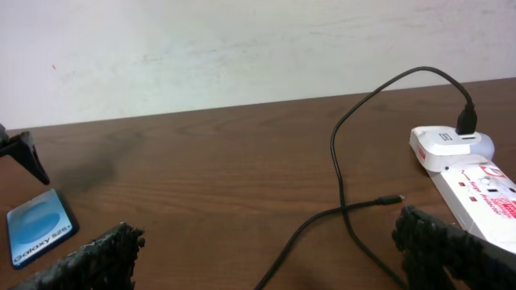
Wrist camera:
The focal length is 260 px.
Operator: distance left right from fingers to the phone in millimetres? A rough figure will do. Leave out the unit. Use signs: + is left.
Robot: 316
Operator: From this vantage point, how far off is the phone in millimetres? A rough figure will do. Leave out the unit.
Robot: 381
